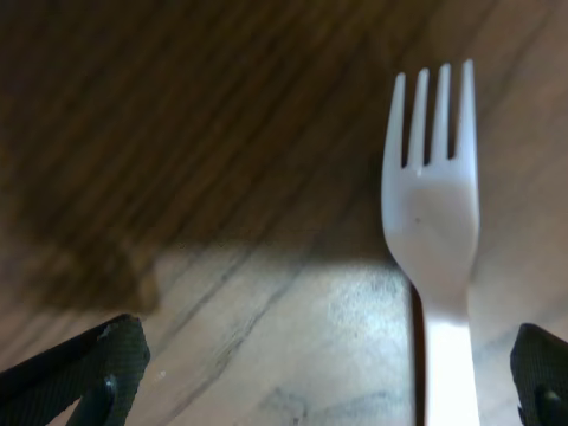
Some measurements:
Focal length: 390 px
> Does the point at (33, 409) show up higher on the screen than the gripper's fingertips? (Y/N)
N
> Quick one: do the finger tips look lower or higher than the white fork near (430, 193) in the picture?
lower
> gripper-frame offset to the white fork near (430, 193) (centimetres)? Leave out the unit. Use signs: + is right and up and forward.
(2.8, 3.3, 2.2)
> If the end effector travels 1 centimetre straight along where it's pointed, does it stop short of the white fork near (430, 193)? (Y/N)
Y
